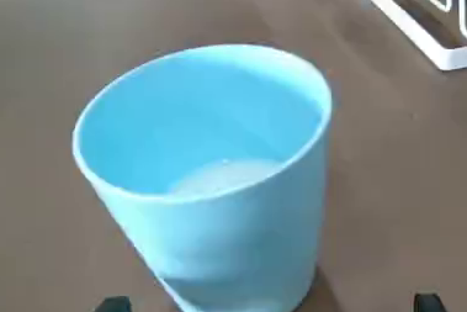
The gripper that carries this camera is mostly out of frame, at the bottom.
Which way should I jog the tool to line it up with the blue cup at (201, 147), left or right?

Easy: left.

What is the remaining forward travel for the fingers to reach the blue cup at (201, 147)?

2.8 cm in the pointing direction.

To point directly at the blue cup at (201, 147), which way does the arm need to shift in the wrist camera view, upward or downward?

Shift up.

